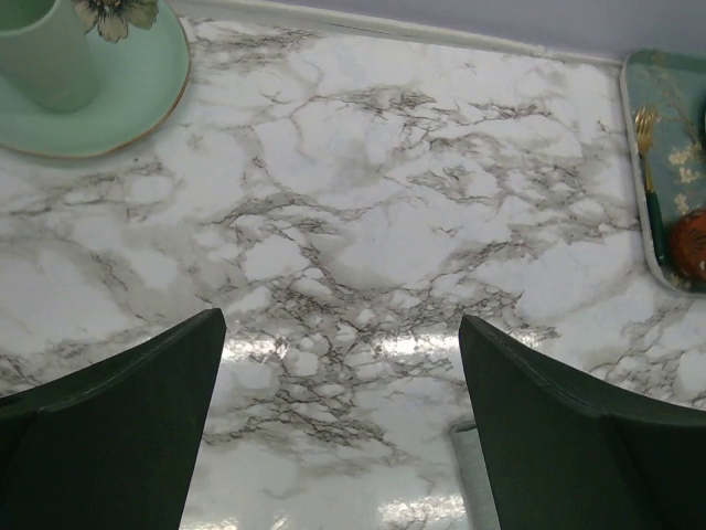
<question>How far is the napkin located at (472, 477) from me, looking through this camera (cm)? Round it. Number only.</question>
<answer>39</answer>
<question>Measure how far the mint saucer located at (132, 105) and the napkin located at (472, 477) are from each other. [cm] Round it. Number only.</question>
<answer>45</answer>
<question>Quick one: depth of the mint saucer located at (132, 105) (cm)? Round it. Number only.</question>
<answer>39</answer>
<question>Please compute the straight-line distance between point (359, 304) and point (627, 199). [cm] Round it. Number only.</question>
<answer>34</answer>
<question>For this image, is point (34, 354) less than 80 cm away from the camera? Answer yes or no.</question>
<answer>Yes.</answer>
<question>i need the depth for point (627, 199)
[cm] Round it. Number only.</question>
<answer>49</answer>
